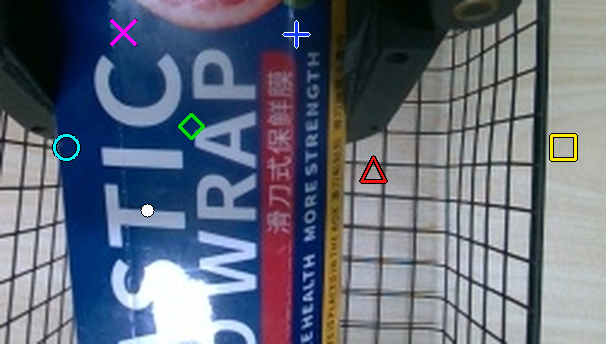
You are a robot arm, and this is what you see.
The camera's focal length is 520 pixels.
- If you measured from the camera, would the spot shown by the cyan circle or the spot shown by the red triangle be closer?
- the spot shown by the cyan circle
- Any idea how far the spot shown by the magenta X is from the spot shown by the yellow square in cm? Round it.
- 20 cm
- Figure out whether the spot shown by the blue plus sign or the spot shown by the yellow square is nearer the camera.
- the spot shown by the blue plus sign
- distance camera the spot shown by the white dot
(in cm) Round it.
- 8 cm
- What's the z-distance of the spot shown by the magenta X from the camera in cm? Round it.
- 8 cm
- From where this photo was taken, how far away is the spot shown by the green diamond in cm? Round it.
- 8 cm
